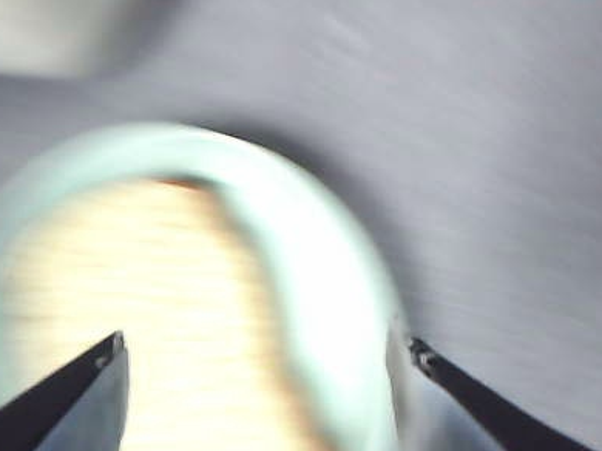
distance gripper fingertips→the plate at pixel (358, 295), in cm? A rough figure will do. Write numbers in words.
Fourteen centimetres.
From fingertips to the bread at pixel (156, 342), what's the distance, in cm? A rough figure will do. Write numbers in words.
Sixteen centimetres.
